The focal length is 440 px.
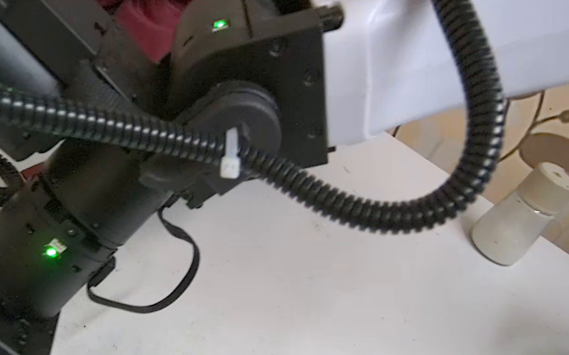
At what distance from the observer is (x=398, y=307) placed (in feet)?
1.512

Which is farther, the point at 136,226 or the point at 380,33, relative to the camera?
the point at 136,226

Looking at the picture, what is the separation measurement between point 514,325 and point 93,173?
494 millimetres

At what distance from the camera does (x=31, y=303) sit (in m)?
0.185

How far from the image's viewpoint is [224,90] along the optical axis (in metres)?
0.151

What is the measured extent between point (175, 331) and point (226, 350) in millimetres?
44

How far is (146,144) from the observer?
0.399 ft

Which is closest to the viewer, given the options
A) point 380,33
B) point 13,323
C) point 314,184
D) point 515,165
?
point 314,184

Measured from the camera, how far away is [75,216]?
0.174m

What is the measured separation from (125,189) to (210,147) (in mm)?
59

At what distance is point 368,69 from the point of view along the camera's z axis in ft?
0.542

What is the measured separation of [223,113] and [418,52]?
0.232 ft

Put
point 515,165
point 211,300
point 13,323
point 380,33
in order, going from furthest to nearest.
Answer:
point 515,165
point 211,300
point 13,323
point 380,33

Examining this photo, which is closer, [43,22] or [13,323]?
[43,22]

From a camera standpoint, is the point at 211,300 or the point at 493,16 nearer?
the point at 493,16

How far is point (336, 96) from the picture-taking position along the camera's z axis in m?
0.167

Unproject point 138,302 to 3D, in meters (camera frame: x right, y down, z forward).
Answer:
(-0.120, 0.096, 0.339)

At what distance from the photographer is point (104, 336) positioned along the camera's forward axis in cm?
30.3

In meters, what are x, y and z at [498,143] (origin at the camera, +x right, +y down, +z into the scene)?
(0.055, -0.007, 0.133)

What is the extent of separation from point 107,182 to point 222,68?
0.064m

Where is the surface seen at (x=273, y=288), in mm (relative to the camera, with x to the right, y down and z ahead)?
(-12, 99, 411)

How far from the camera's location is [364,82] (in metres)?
0.167

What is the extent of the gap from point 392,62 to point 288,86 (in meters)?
0.037
